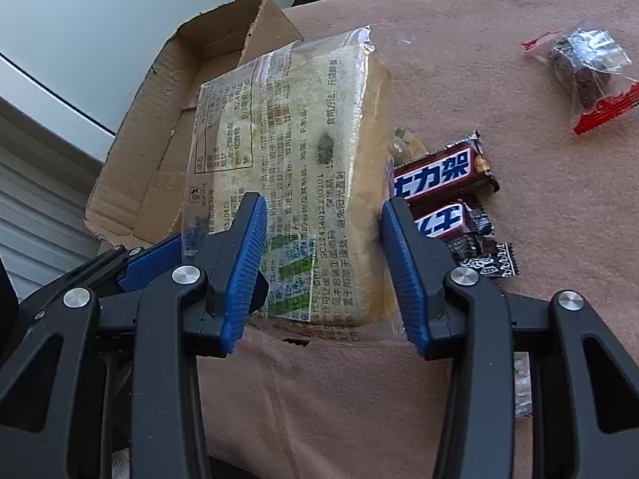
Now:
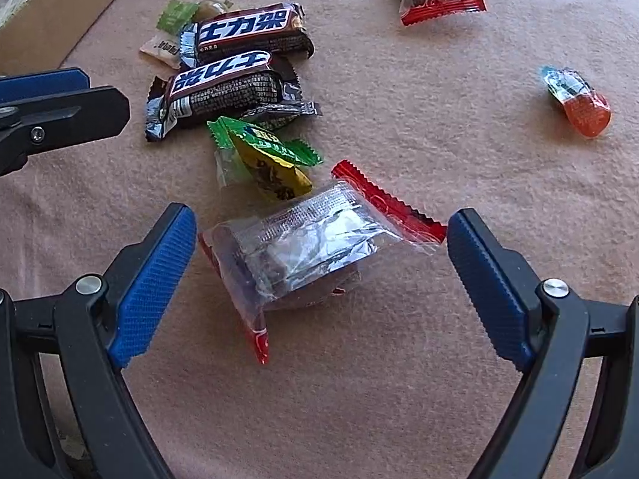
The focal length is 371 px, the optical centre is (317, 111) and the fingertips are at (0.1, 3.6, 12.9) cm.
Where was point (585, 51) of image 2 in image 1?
out of view
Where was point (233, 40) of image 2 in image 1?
[424, 196]
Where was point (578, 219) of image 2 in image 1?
out of view
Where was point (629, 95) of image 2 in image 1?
out of view
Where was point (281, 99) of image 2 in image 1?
[481, 254]
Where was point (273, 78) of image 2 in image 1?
[471, 237]
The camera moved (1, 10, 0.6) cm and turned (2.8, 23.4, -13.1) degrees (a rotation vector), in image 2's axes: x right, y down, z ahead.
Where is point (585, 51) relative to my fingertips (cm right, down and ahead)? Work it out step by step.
Match in image 1: out of view, so can't triangulate
Depth by eye ≈ 19.3 cm
Right of the camera ≈ 17.5 cm
Down from the camera ≈ -3.9 cm
Offset = (right, down, depth) - fingertips = (17.5, -3.9, 19.3) - (0.1, 3.6, 12.9) = (17.4, -7.5, 6.4) cm
Would the fingertips close on that exact spot? no
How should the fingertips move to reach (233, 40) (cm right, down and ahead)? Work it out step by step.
Match in image 1: (424, 196)
Lens distortion: small
Corrected for the turn = (424, 196) rotated by (-2.8, -23.4, 13.1) degrees = (247, 218)
Shift in y = 218 - 40 = 178 px
Pixels from centre = 218 - 111 = 107 px
Depth = (focal length × move down - pixels from centre × move ahead) / shift = (371 × 10 - 107 × 0.6) / 178 = (3710 - 64.2) / 178 = 3645.8 / 178 = 20.5 cm
Right of the camera ≈ -4.8 cm
Down from the camera ≈ -4.0 cm
Offset = (right, down, depth) - fingertips = (-4.8, -4.0, 20.5) - (0.1, 3.6, 12.9) = (-4.9, -7.6, 7.6) cm
Would the fingertips close on that exact spot? no
